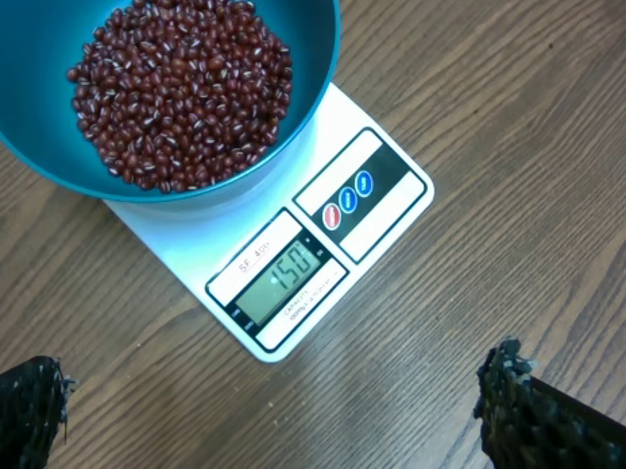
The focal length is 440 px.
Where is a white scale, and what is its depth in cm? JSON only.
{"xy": [267, 244], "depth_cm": 25.8}
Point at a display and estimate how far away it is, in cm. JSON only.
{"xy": [285, 274], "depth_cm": 25.8}
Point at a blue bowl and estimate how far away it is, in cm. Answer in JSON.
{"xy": [30, 22], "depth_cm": 22.5}
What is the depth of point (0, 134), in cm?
18.0
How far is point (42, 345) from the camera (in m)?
0.266
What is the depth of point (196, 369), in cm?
26.5
